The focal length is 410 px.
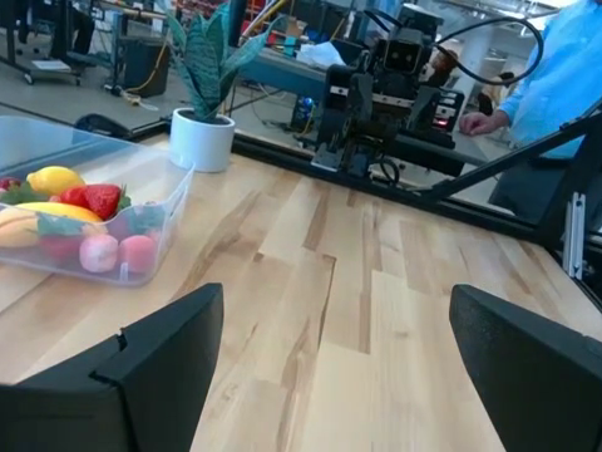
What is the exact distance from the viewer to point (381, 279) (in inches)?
14.94

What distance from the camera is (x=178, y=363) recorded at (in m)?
0.077

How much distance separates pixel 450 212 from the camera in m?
0.724

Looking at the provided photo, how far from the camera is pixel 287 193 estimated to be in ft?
1.651

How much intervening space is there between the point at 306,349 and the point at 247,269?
0.310ft

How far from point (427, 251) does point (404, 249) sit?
29mm

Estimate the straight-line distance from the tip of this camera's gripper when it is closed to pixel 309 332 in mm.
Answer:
192

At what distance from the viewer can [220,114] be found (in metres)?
0.633

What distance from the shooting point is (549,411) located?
70 millimetres

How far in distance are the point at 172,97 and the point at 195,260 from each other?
13.151 ft

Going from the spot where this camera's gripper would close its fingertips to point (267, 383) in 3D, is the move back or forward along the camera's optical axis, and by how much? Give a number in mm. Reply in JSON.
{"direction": "forward", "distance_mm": 137}

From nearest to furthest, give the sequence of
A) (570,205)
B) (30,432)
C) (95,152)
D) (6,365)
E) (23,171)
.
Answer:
(30,432) < (6,365) < (23,171) < (95,152) < (570,205)

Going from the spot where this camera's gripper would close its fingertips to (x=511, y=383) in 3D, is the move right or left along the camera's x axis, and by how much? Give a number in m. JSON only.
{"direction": "right", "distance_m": 0.032}

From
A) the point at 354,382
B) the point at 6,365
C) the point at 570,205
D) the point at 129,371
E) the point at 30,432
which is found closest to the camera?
the point at 30,432

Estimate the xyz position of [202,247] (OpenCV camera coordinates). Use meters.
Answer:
(-0.087, 0.019, 0.359)

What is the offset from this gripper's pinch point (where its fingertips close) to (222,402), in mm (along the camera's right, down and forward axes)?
(-55, 79, 118)

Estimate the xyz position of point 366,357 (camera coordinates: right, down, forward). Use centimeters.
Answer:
(4.6, 9.2, 28.5)

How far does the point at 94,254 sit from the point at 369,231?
280mm

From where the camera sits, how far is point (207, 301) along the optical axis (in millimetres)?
93

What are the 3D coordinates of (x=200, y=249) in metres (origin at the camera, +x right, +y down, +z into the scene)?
(-0.089, 0.020, 0.357)

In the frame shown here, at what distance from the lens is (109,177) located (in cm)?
42.7

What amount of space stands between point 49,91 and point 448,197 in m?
3.674

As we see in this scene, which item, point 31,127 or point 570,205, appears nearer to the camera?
point 31,127

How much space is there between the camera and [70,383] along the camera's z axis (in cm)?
5.7

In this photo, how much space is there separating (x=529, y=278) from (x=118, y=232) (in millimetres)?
495

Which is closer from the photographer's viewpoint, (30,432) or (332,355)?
(30,432)

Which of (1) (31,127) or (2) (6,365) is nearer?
(2) (6,365)
